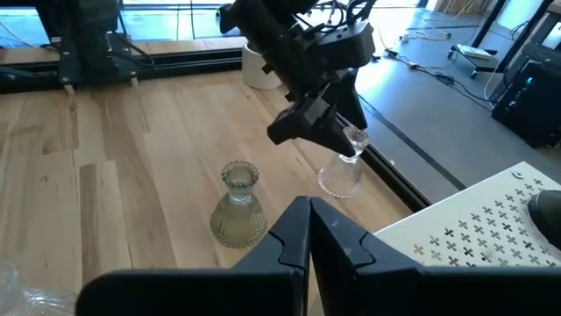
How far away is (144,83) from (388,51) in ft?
10.647

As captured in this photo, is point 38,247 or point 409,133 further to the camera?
point 409,133

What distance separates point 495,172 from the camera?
1928mm

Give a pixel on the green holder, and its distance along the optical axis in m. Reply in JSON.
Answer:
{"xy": [237, 206], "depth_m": 0.318}

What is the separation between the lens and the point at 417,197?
1.363 feet

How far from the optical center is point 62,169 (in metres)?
0.376

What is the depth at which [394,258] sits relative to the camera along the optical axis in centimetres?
6.2

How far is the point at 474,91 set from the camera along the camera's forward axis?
2793 mm

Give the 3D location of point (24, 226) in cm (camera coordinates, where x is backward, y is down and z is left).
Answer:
(-31.1, 7.6, 29.0)

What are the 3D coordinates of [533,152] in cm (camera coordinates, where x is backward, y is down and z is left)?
(-216.4, -4.3, -190.1)

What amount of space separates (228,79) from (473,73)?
11.242ft

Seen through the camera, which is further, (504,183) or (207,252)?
(207,252)

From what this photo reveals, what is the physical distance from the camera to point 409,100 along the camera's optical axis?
8.163 feet

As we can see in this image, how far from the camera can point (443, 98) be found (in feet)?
8.533

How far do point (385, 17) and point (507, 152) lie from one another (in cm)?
295.3

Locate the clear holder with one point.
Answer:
(344, 168)

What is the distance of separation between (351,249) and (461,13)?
20.368ft

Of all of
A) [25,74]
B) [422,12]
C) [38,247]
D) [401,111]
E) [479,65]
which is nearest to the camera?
[38,247]

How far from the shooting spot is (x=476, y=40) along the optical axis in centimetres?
332.6
